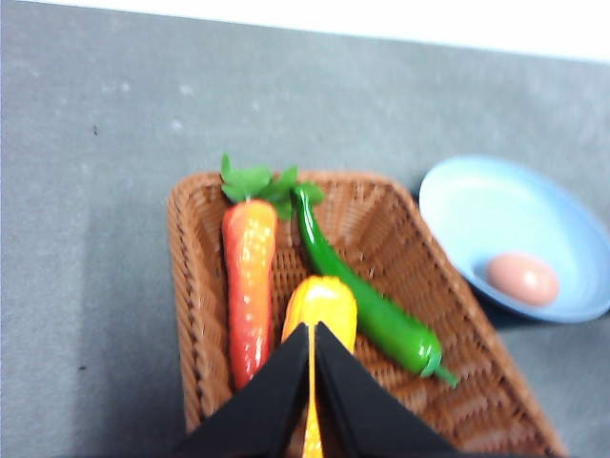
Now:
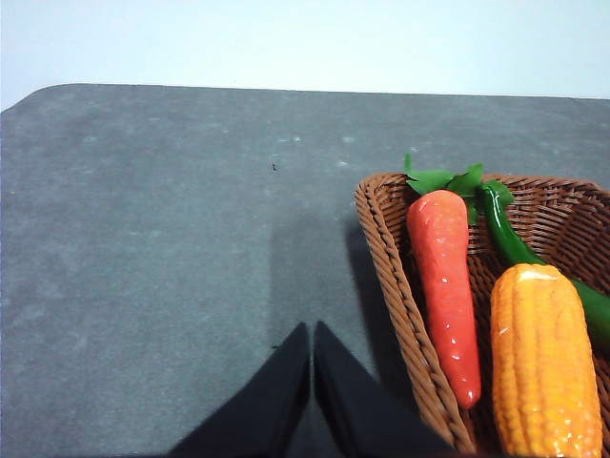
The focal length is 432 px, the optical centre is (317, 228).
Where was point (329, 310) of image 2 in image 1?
[144, 318]
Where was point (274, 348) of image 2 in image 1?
[80, 370]
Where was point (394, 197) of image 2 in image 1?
[212, 198]
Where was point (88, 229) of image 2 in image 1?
out of view
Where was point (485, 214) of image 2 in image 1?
[297, 215]
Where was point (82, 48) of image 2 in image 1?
out of view
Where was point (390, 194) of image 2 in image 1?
[208, 195]
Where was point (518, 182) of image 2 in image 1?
[331, 181]
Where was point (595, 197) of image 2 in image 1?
[393, 196]
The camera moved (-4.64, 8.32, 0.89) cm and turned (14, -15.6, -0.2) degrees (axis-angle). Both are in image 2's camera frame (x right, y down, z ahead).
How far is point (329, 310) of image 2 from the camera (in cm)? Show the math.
In image 1: (144, 318)
Lens distortion: small
Without the rotation = (144, 318) rotated by (-14, 15.6, 0.2) degrees = (261, 426)
Shift in y = 426 - 310 = 116 px
Pixels from centre = 426 - 228 = 198 px
Depth = (focal length × move down - pixels from centre × move ahead) / shift = (432 × 8.32 - 198 × 0.89) / 116 = (3594.24 - 176.22) / 116 = 3418.02 / 116 = 29.5 cm
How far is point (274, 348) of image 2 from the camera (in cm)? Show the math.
In image 1: (80, 370)
Lens distortion: small
Without the rotation = (80, 370) rotated by (-14, 15.6, 0.2) degrees = (199, 476)
Shift in y = 476 - 348 = 128 px
Pixels from centre = 476 - 228 = 248 px
Depth = (focal length × move down - pixels from centre × move ahead) / shift = (432 × 8.32 - 248 × 0.89) / 128 = (3594.24 - 220.72) / 128 = 3373.52 / 128 = 26.4 cm
